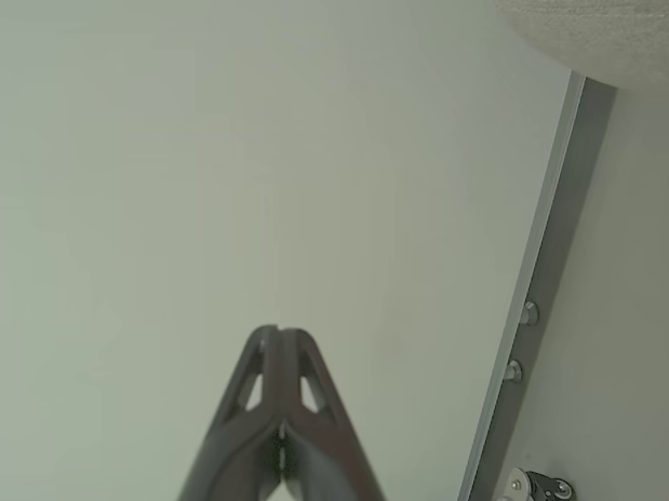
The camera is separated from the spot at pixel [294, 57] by 23.9 inches.
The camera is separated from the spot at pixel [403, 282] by 29.2 inches.
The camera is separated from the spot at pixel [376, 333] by 30.2 inches.
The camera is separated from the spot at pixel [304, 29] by 23.5 inches.
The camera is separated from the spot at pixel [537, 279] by 34.2 inches.
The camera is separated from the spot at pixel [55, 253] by 24.4 inches.
